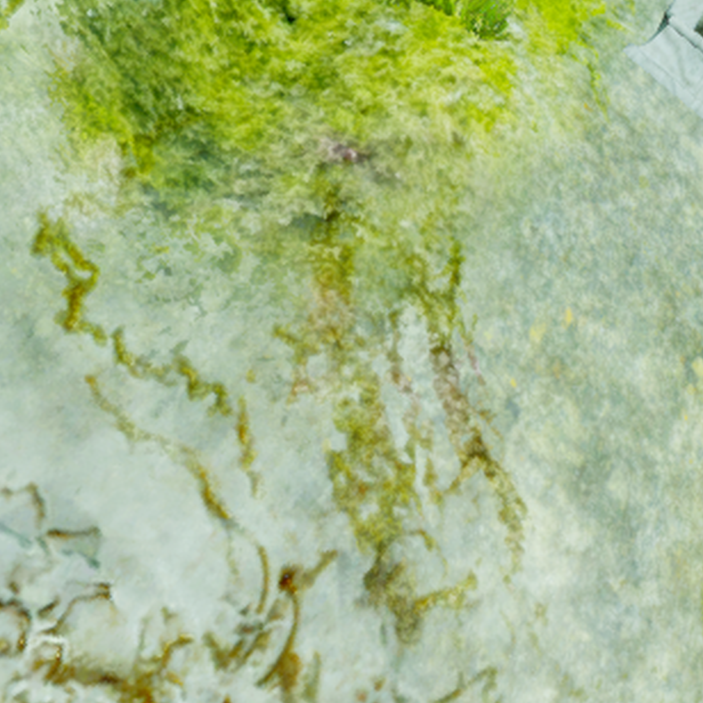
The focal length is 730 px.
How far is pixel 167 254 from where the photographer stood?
249cm

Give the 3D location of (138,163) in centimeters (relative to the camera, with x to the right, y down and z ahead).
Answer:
(-70, -60, 258)

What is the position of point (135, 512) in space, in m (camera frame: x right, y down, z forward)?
(-0.64, 0.50, 2.17)

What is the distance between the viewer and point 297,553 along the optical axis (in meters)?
2.24

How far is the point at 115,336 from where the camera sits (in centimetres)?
235

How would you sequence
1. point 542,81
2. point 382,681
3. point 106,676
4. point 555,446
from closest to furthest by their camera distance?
point 106,676
point 382,681
point 555,446
point 542,81

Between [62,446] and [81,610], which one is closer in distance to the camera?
[81,610]

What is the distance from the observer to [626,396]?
286cm

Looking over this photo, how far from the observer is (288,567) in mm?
2220

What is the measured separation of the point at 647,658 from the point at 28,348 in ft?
7.86

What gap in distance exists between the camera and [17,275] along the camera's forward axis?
2332 mm

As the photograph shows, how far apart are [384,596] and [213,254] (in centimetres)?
126

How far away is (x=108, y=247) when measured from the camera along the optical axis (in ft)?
8.03

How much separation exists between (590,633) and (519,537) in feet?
1.47

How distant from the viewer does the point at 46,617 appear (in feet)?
6.62

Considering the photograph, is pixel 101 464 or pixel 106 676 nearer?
pixel 106 676

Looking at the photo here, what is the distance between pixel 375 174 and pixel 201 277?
75 centimetres

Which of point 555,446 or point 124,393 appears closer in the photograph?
point 124,393

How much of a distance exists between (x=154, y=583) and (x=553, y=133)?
236cm

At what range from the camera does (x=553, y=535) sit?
8.34ft

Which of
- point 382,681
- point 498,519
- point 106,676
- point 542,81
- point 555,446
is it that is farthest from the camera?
point 542,81

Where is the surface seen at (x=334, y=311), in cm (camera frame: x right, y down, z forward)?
(-5, -11, 253)

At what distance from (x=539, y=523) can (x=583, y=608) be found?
348 mm
